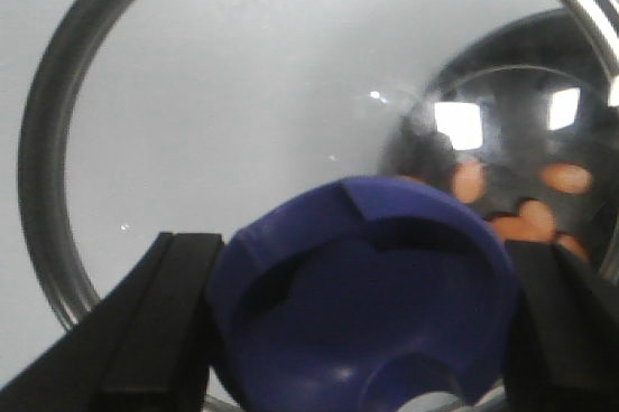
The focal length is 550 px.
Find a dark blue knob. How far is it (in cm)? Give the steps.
Position in the image: (365, 299)
Edges: (219, 359), (506, 255)
Span in the image = sqrt((506 - 219)**2 + (359 - 255)**2) = 305 px
True span ~ 5.1 cm
Depth = focal length * true span / span in the image = 550 * 5.1 / 305 = 9.2 cm
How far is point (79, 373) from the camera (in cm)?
7.3
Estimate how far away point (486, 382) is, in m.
0.097
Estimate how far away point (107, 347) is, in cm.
7.7
